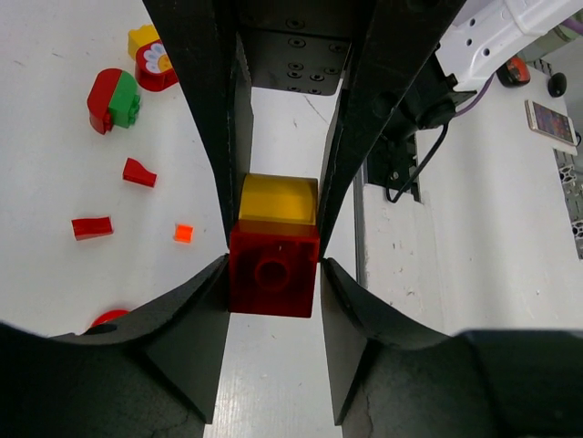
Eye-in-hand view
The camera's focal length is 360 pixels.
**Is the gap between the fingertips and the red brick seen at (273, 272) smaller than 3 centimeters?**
Yes.

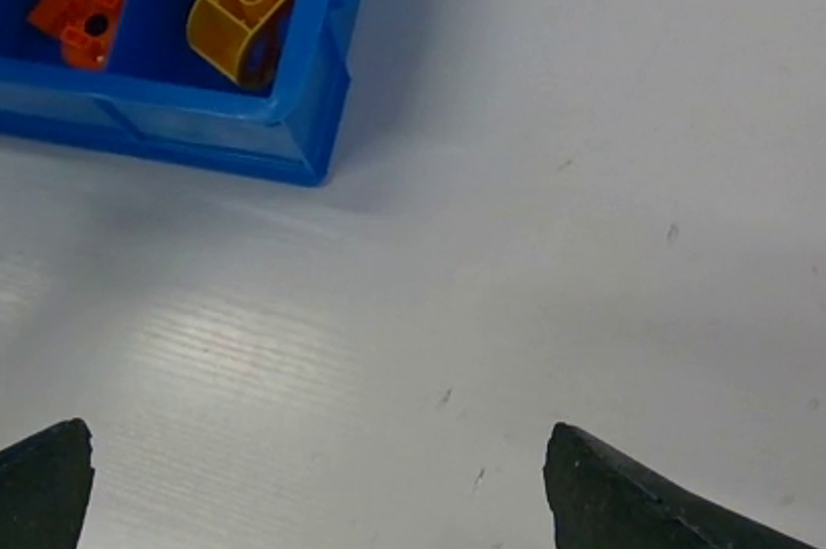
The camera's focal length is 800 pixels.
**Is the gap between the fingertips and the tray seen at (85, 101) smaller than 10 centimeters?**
No.

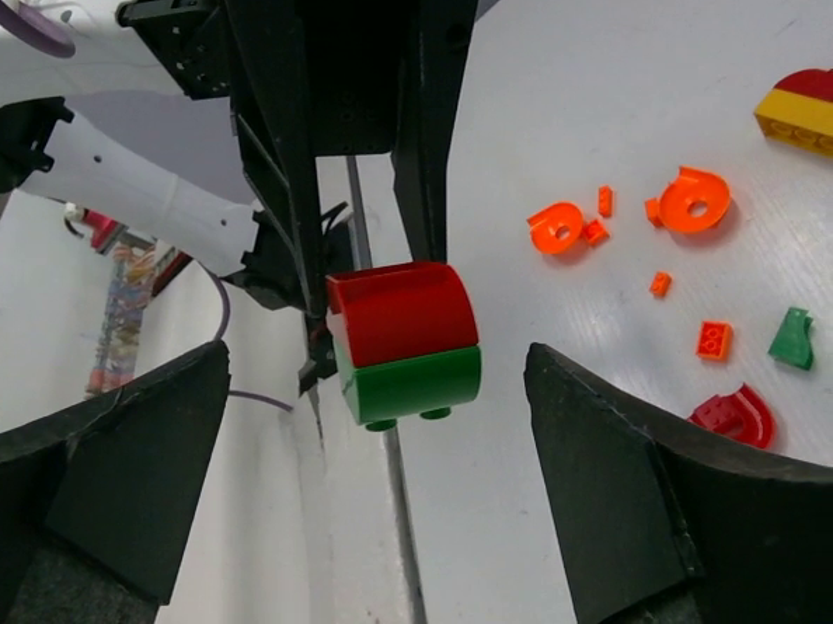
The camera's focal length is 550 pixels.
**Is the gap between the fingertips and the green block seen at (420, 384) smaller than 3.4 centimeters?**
Yes.

